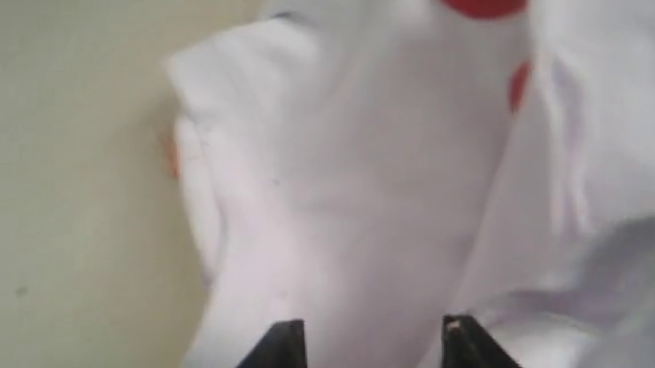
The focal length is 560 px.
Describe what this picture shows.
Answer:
A blurry close-up shows crumpled white cloth with red markings lying on a pale greenish-beige surface, with two dark gripper tips at the bottom edge.
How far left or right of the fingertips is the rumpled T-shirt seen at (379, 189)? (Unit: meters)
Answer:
0.003m right.
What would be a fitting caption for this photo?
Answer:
A robot gripper hovers over a rumpled piece of fabric on a plain surface.
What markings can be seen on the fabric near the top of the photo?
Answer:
The white fabric has red patches on it.
